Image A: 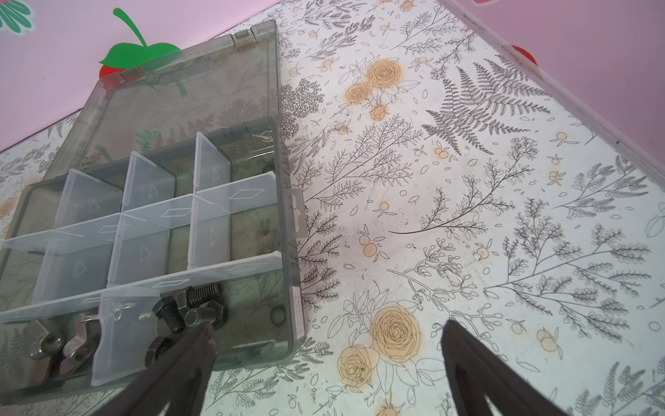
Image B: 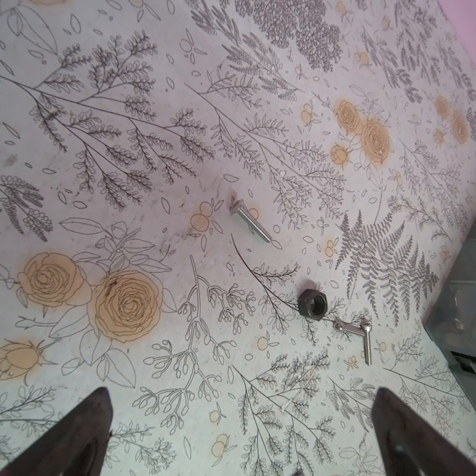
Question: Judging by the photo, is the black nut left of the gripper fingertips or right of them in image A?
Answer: Left.

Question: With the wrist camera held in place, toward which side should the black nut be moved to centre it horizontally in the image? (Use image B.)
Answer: Left.

